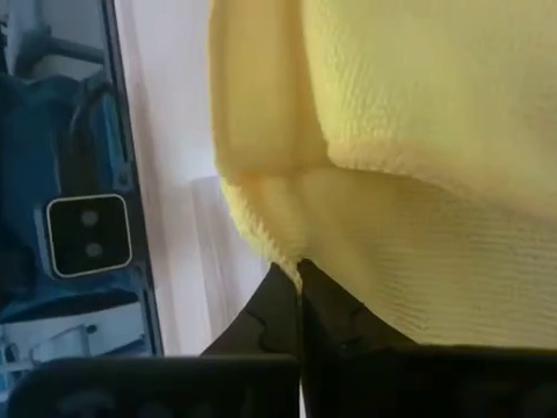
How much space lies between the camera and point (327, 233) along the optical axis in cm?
11.4

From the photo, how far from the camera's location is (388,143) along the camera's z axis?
10.8cm

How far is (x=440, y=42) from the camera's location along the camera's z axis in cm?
10.3

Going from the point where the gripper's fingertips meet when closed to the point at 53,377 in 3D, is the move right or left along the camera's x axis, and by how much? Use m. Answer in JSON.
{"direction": "left", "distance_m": 0.023}

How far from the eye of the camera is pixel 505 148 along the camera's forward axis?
9.6 cm

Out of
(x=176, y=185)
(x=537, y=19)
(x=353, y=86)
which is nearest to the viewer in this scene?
(x=537, y=19)

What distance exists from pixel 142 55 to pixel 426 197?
176mm

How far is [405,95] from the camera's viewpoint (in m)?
0.106

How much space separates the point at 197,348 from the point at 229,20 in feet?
0.542

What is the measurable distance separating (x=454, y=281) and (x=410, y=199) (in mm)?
25

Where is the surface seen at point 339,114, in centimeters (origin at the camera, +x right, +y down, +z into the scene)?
(1.8, -2.8, 11.4)

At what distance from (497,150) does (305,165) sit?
0.050 meters

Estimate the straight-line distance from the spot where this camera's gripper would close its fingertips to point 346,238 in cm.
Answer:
2.1

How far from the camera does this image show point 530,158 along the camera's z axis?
93mm

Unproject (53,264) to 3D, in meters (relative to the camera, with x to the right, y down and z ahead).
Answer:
(-0.120, 0.029, 0.192)

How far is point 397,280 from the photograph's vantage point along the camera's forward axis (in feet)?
0.370

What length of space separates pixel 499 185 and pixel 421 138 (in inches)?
0.86

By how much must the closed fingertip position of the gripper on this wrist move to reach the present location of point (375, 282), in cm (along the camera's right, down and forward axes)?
(2.6, 0.3, 0.4)

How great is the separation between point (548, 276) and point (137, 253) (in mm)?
200

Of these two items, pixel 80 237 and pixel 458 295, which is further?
pixel 80 237

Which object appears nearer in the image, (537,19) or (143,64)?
(537,19)

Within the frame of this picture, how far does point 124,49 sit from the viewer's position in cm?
22.1

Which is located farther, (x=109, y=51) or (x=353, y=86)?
(x=109, y=51)

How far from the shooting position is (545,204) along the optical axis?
0.092 m

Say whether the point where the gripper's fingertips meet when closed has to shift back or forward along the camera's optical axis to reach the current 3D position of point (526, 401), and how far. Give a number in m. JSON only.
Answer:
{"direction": "back", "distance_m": 0.071}

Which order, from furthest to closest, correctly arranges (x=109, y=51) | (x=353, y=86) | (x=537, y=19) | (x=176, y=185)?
(x=109, y=51) > (x=176, y=185) > (x=353, y=86) > (x=537, y=19)

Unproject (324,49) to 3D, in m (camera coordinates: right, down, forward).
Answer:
(0.014, -0.048, 0.116)
